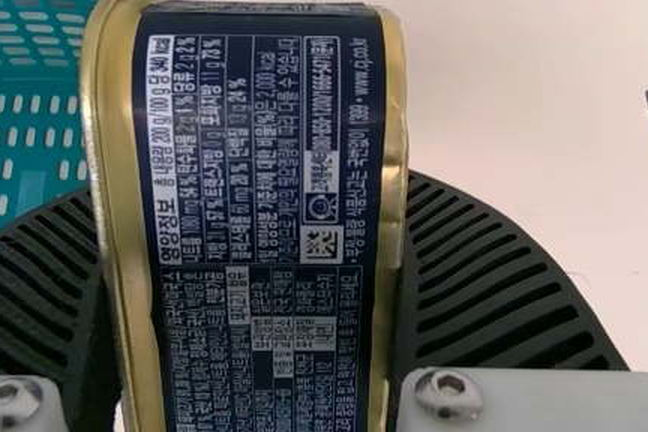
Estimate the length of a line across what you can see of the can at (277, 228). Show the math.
Real size: about 4.9 cm
Endpoints: (99, 234), (404, 225)
Size in pixels = sqrt((404 - 99)^2 + (234 - 225)^2) = 305 px
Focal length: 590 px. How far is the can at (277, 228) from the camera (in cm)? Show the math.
Depth = focal length * real size / size in pixels = 590 * 4.9 / 305 = 9.5 cm
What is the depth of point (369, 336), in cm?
10.1
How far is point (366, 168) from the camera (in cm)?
9.2
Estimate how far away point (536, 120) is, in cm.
41.1
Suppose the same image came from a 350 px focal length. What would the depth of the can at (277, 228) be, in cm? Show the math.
Depth = focal length * real size / size in pixels = 350 * 4.9 / 305 = 5.6 cm
